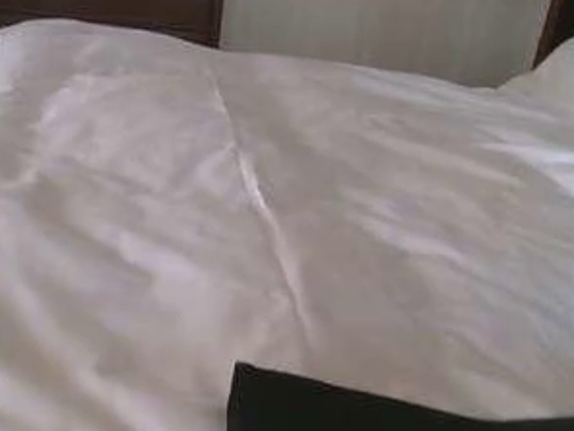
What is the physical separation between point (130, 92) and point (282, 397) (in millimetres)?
715

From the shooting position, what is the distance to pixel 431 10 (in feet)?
11.924

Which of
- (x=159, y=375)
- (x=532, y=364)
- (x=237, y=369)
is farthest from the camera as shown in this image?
(x=532, y=364)

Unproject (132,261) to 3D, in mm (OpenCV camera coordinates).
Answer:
(-104, 31, 507)

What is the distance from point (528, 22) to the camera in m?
3.737

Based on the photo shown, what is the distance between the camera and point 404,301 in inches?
20.63

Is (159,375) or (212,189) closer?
(159,375)

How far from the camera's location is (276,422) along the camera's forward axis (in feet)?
1.061

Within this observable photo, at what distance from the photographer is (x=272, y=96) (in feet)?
3.689

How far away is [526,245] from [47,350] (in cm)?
42.3

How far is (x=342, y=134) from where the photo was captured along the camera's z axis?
0.955 metres

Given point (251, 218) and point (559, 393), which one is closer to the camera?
point (559, 393)

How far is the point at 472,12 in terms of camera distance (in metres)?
3.674

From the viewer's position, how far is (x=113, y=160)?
2.421ft

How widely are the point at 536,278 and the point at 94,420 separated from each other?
393 millimetres

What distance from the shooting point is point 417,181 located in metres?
0.815

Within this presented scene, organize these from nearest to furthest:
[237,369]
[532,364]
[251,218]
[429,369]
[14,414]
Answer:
[14,414] → [237,369] → [429,369] → [532,364] → [251,218]

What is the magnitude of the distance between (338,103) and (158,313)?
69.6 centimetres

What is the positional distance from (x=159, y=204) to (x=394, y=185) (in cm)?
27.4

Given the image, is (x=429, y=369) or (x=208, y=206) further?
(x=208, y=206)

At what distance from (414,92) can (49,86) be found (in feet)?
2.044

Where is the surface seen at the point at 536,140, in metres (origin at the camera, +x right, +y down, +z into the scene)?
(0.330, -0.096, 1.060)

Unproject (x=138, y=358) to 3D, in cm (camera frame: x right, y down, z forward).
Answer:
(-7.9, 7.6, 39.8)
